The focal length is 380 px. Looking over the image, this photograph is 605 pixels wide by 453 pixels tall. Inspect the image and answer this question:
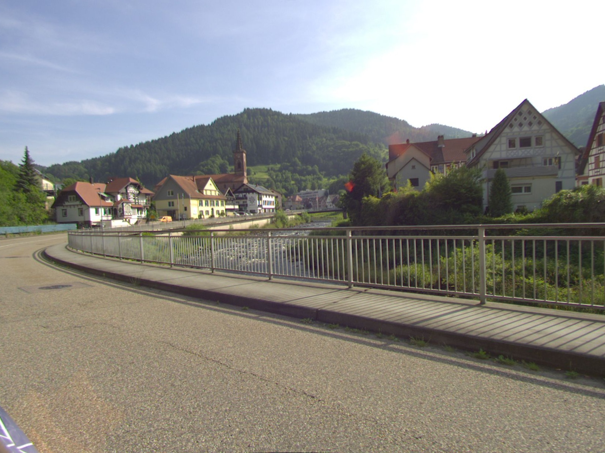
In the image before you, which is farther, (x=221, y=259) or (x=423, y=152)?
(x=423, y=152)

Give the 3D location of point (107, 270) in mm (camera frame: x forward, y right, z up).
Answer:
(13224, -6903, -1527)

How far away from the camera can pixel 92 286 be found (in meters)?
10.7

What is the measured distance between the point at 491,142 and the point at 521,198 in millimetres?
7618

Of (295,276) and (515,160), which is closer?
(295,276)

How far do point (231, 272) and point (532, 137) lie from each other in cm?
4467

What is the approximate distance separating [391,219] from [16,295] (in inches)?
1483

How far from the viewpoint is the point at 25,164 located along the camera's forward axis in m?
69.0

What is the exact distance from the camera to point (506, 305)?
965 inches

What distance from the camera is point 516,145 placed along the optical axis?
43558 mm

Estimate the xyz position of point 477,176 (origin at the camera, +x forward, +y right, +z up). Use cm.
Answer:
(3876, 1781, 500)

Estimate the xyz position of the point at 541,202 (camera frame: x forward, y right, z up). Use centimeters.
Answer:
(3984, 2482, 237)

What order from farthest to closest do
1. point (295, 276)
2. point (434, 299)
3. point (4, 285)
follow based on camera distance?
point (434, 299), point (4, 285), point (295, 276)

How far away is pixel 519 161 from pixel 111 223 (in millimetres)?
72947

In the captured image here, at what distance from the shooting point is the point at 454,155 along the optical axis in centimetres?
6968

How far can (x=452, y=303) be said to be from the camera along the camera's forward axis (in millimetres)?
26840

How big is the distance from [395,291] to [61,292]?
2512cm

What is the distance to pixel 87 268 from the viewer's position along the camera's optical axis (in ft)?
47.0

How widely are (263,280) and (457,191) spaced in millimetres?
34073

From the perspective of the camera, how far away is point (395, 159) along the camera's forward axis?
7286 centimetres

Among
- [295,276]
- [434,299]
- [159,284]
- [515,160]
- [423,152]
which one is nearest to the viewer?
[295,276]

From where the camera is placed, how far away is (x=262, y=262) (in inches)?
351

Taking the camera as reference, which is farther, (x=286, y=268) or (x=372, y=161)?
(x=372, y=161)
